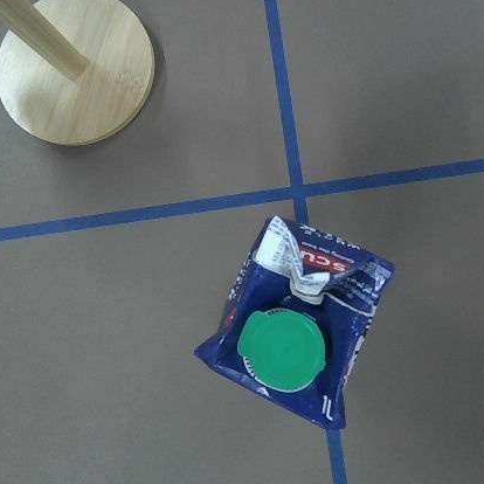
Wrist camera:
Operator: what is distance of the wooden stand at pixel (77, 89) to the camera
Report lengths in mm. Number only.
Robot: 430
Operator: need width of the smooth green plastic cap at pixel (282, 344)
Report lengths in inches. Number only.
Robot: 1.4
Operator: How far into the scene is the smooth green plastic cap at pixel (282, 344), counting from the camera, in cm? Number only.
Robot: 21.7
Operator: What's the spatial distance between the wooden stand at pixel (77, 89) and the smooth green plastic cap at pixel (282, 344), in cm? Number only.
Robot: 30.3
